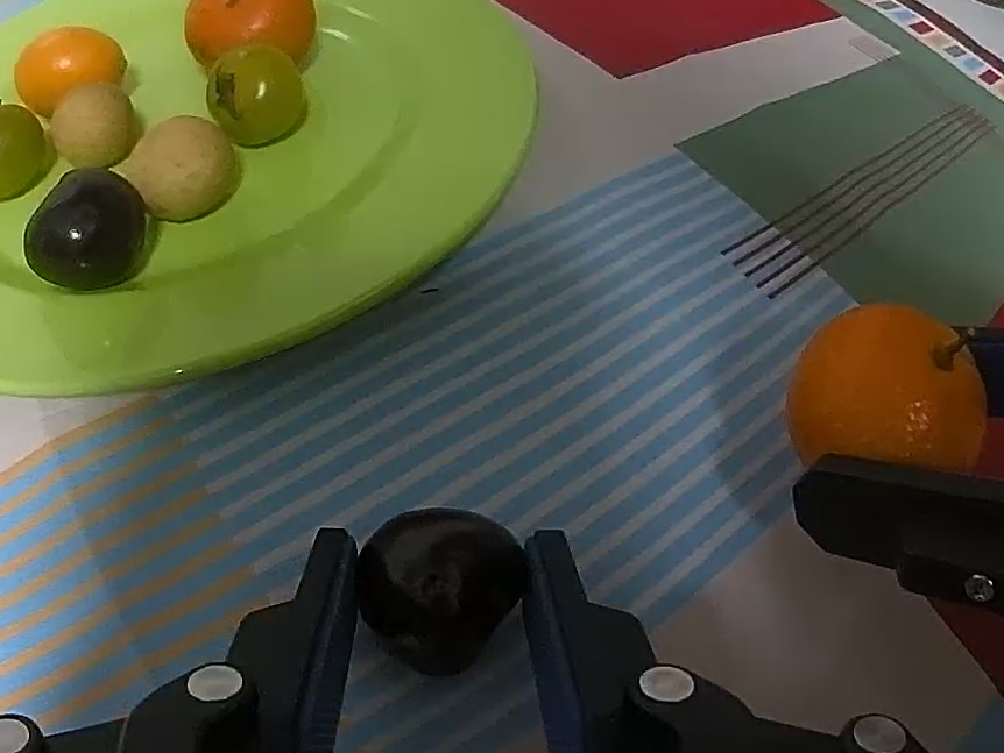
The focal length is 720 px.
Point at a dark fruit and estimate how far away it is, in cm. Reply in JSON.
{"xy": [439, 589], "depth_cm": 10.6}
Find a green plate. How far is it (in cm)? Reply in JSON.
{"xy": [449, 185], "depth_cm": 16.8}
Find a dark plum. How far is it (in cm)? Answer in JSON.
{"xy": [87, 228], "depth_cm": 14.6}
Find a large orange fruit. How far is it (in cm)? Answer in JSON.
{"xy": [251, 7], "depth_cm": 18.8}
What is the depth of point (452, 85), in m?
0.199
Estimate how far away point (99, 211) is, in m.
0.148
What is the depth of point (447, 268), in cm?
17.5
